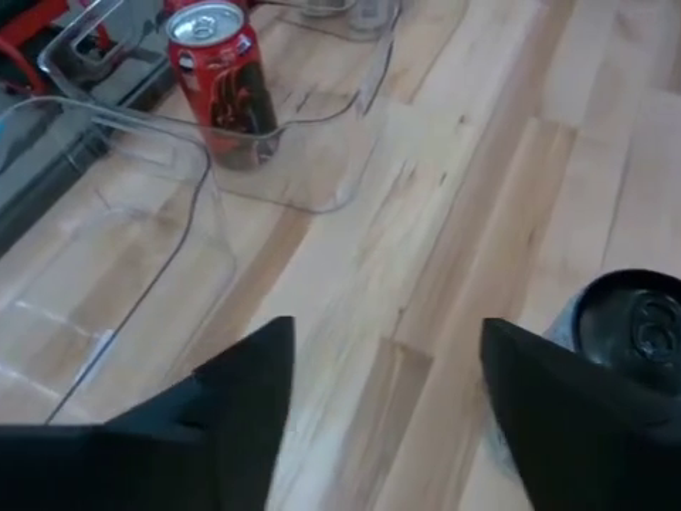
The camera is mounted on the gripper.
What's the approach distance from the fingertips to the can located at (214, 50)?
Around 25.0 centimetres forward.
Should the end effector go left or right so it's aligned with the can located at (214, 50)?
Left, that's it.
